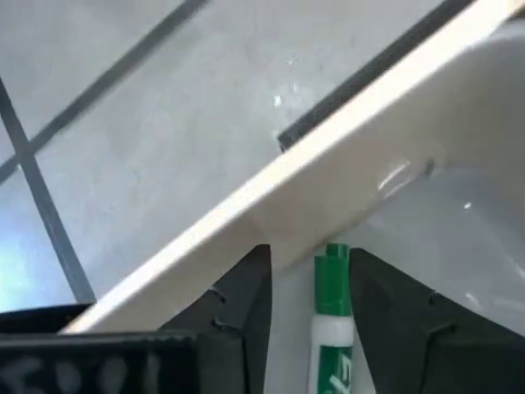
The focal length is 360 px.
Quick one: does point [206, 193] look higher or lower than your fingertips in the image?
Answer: higher
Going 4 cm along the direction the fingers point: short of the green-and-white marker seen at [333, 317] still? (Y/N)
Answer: N
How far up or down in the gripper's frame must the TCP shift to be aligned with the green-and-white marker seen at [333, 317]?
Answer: 3.5 cm down
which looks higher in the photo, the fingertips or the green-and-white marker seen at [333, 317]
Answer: the fingertips
